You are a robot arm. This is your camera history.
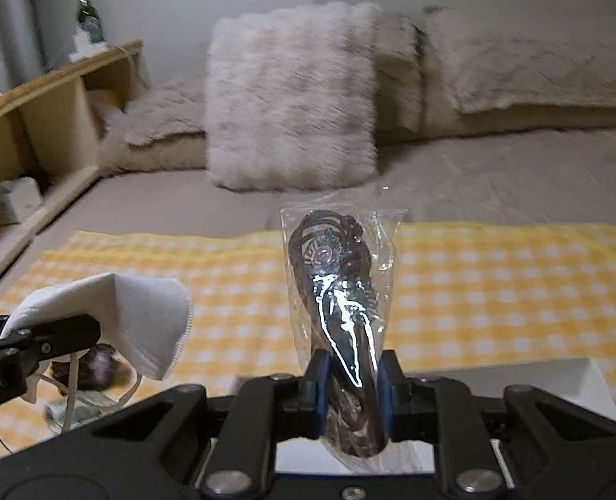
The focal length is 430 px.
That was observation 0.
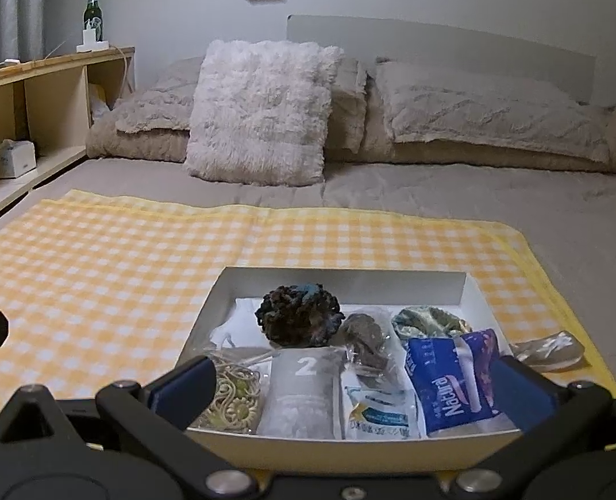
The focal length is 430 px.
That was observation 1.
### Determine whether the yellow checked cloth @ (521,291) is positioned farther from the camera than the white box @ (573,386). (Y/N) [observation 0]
Y.

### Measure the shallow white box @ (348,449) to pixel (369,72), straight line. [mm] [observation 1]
About 1298 millimetres.

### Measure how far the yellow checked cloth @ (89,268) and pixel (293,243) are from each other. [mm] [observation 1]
About 344 millimetres.

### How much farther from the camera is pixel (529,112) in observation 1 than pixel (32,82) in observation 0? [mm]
328 millimetres.

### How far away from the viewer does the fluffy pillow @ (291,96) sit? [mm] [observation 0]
About 744 millimetres.

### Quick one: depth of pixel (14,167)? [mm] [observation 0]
About 983 millimetres.

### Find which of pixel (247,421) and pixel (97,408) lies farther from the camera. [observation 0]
Pixel (97,408).

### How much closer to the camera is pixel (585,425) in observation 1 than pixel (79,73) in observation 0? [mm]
859 millimetres.

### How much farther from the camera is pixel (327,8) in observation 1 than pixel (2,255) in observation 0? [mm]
570 millimetres.

